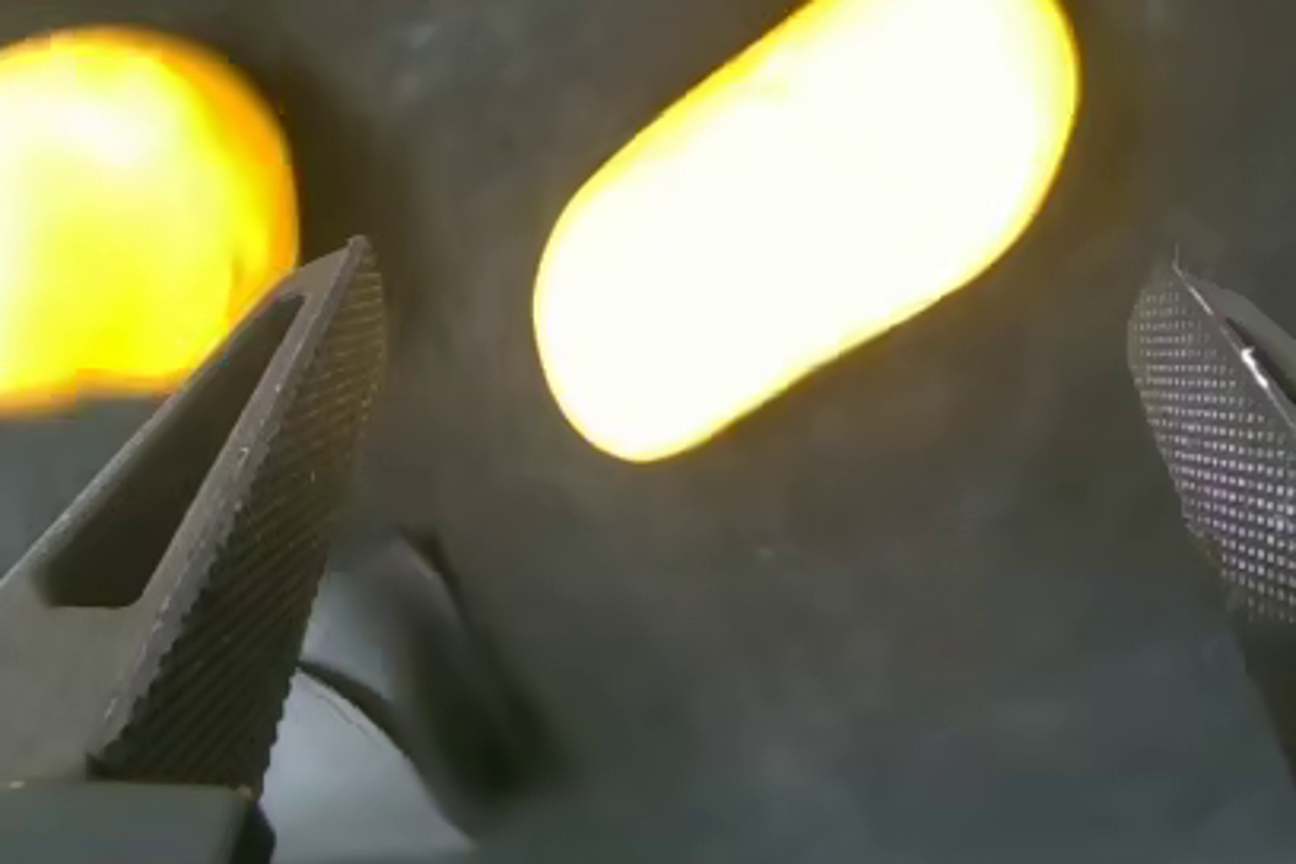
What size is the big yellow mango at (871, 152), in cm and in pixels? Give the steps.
Real size: about 11.6 cm
Endpoints: (554, 389), (1059, 14)
Apparent size = sqrt((1059 - 554)^2 + (389 - 14)^2) = 629 px
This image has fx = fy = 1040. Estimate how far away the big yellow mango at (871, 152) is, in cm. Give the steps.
Distance = focal length * real size / apparent size = 1040 * 11.6 / 629 = 19.2 cm
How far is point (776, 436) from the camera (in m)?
0.24
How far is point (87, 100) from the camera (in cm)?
18.9
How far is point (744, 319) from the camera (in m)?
0.19
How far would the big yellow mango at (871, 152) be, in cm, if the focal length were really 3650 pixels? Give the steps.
Distance = focal length * real size / apparent size = 3650 * 11.6 / 629 = 67.3 cm
